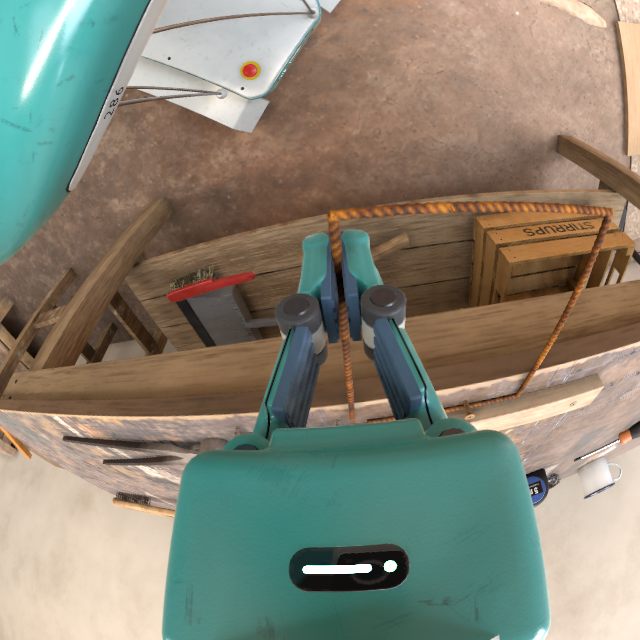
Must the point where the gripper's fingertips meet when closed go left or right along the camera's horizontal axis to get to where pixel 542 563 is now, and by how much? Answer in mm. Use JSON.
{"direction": "right", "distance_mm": 30}

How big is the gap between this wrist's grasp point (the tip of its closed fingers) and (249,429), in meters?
0.19

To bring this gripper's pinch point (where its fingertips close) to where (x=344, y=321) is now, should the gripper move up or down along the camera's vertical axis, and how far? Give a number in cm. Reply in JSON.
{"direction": "down", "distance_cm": 2.1}

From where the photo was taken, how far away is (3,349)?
4.162 ft

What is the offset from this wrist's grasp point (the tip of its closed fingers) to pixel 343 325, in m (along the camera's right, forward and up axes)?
(0.003, 0.016, -0.023)

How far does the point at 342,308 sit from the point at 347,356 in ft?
0.12

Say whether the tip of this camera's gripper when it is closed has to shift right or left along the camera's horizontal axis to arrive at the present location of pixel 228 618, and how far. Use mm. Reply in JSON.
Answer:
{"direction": "left", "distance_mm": 23}

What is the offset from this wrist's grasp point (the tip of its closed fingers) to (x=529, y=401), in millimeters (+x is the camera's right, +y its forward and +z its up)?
(169, 88, -89)

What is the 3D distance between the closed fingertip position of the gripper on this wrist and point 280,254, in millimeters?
684

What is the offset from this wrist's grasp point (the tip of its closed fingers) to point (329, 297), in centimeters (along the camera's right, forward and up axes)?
(-0.5, -2.9, -1.3)

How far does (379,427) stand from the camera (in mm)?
62

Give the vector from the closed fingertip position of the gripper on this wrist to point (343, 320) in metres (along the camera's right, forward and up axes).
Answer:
(0.003, 0.013, -0.021)

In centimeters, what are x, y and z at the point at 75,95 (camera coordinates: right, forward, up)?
(-12.0, 9.5, 11.0)

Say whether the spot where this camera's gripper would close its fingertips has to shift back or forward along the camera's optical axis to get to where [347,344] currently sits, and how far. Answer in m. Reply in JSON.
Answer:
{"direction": "forward", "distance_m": 0.028}

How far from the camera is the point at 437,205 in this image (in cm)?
10.3

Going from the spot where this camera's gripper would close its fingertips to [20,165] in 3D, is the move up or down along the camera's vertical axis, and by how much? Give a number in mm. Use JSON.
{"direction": "up", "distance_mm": 64}

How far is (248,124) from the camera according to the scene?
2.382 feet

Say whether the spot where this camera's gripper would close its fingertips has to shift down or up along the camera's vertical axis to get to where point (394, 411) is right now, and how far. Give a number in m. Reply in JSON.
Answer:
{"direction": "down", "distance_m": 0.049}
